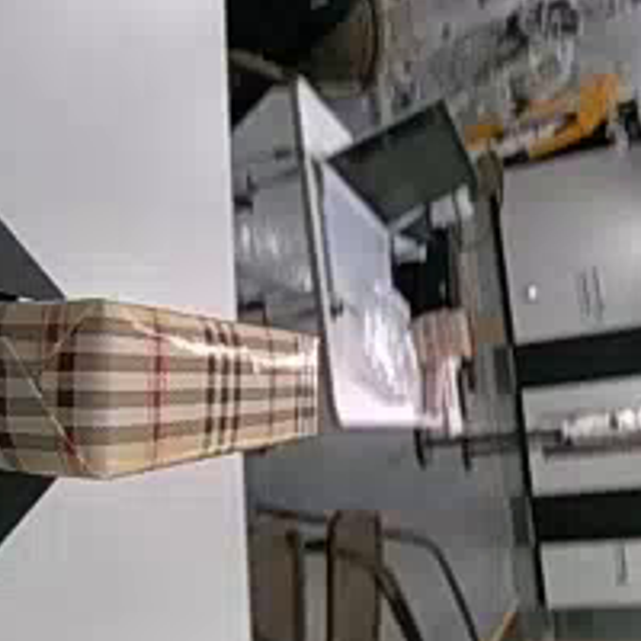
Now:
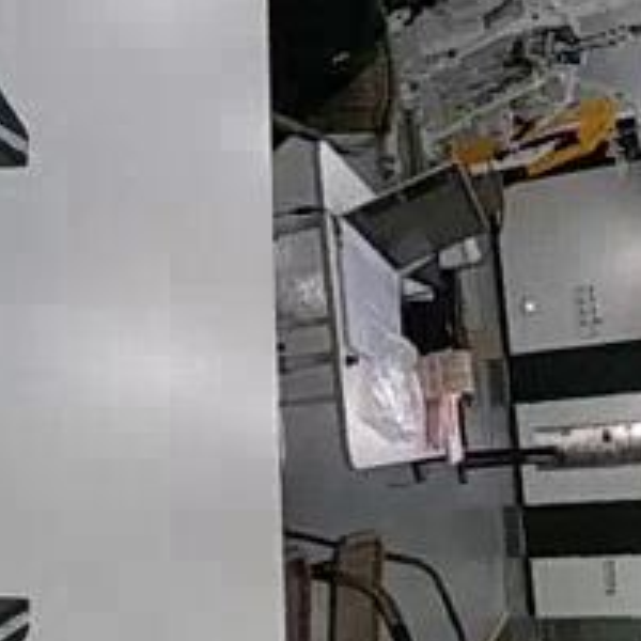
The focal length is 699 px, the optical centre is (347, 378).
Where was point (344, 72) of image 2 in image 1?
[328, 17]
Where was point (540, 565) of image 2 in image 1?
[549, 555]
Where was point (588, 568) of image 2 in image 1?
[598, 558]
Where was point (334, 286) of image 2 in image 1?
[316, 235]
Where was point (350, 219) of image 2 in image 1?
[333, 164]
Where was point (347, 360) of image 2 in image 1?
[332, 311]
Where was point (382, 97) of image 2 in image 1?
[367, 49]
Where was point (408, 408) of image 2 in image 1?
[401, 370]
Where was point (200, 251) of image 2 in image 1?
[135, 129]
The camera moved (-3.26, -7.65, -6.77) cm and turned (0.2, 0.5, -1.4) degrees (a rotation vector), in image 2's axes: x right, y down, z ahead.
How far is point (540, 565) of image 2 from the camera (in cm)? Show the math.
In image 1: (549, 555)
Lens distortion: small
Without the rotation = (549, 555) rotated by (-0.2, -0.5, 1.4) degrees = (538, 562)
Shift in y = 562 - 565 = -3 px, too small to triangulate
Estimated depth: about 877.0 cm
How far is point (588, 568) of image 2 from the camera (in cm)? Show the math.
In image 1: (598, 558)
Lens distortion: small
Without the rotation = (598, 558) rotated by (-0.2, -0.5, 1.4) degrees = (587, 566)
Shift in y = 566 - 568 = -2 px, too small to triangulate
Estimated depth: about 862.3 cm
